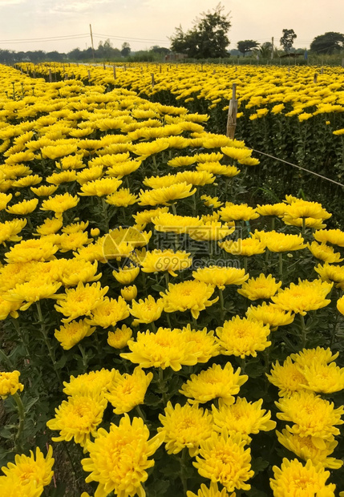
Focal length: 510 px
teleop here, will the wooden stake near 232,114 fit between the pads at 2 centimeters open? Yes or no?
No
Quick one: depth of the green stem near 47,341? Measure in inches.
I'd estimate 31 inches.
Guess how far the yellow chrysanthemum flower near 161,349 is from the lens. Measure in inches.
About 24 inches from the camera.
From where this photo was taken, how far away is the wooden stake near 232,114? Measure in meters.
Looks like 2.20 meters.
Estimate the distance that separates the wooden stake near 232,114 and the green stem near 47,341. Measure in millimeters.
Best guess: 1647 millimeters.
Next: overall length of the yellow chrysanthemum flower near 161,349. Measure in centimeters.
9 centimeters or so.
